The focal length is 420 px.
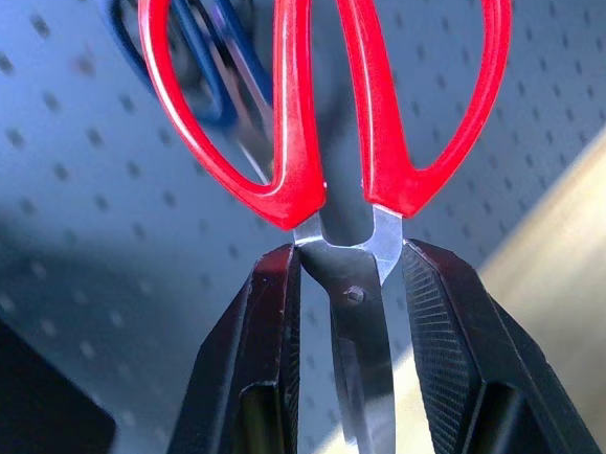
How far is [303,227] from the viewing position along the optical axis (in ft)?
0.324

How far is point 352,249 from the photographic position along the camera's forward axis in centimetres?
9.6

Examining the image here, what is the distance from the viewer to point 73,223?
202 mm

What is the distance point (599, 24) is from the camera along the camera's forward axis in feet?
0.946

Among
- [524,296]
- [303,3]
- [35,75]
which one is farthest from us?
[524,296]

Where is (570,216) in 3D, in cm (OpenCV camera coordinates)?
(19.9, -0.8, 29.8)

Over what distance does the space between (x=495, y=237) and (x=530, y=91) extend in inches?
4.31

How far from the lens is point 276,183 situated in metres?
0.096

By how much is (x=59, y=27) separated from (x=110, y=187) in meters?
0.073

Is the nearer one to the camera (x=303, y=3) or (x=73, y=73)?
(x=303, y=3)

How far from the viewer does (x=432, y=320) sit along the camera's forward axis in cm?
7.7

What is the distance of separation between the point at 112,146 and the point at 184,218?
49 millimetres

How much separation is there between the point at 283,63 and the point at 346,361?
0.230 feet

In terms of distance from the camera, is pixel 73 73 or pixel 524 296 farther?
pixel 524 296

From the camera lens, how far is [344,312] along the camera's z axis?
0.096m

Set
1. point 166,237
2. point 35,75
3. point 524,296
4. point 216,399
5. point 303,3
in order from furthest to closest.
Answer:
point 524,296 → point 166,237 → point 35,75 → point 303,3 → point 216,399

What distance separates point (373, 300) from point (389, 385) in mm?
22

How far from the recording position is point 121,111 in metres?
0.194

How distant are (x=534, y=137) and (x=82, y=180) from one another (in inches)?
11.73

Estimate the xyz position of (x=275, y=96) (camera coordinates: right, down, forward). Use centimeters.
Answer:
(-0.6, -2.9, 9.2)

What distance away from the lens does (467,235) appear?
0.303 metres

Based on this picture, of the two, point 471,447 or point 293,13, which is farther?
point 293,13

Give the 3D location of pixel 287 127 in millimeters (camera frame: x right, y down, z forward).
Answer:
(-4, -22, 92)
